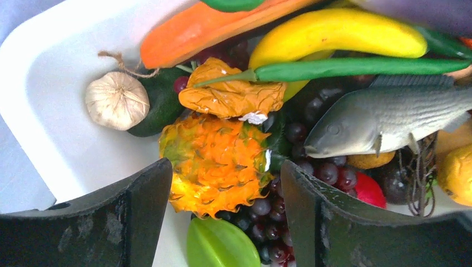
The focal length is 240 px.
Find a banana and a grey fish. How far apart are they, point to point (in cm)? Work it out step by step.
Banana: pixel (332, 29), depth: about 19.2 cm
Grey fish: pixel (384, 116), depth: about 20.9 cm
Difference in the image plane: about 8.7 cm
Depth difference = 20.9 - 19.2 = 1.7 cm
Total distance = sqrt(difference in the image plane^2 + depth difference^2) = sqrt(8.7^2 + 1.7^2) = 8.9 cm
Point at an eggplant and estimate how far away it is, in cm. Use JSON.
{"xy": [439, 15], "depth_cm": 17.5}
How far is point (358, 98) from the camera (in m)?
0.21
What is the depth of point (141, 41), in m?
0.18
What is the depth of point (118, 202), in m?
0.08
